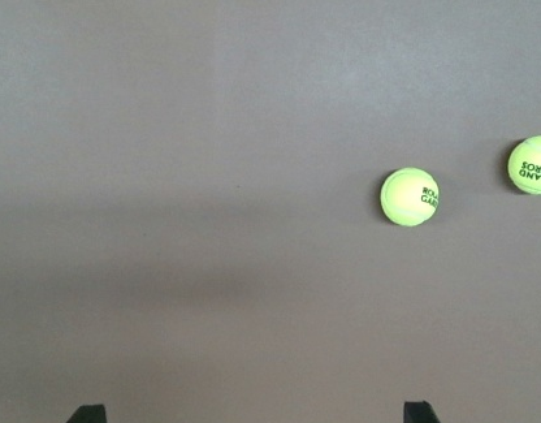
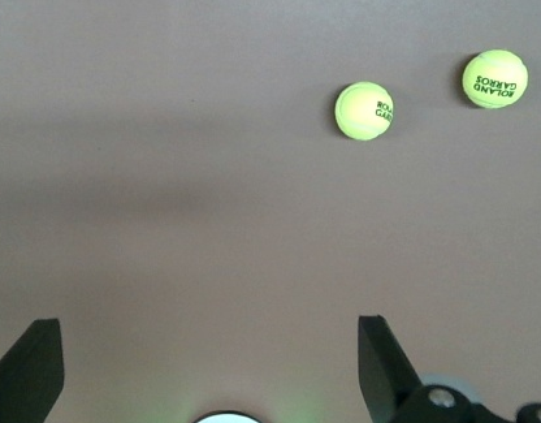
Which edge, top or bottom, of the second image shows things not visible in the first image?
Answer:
bottom
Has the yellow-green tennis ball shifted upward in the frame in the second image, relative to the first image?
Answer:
yes
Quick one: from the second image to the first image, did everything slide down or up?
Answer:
down
